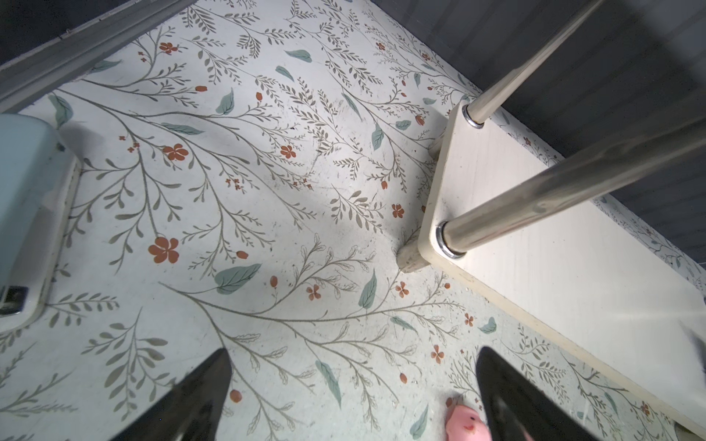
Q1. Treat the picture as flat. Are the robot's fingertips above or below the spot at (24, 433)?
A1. Above

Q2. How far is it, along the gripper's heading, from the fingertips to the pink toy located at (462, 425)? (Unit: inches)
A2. 1.8 in

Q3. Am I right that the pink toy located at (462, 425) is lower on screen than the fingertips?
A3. Yes

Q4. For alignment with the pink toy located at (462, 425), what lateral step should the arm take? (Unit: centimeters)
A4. Right 8.7 cm

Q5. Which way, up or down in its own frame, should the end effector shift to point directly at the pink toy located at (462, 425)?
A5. Down

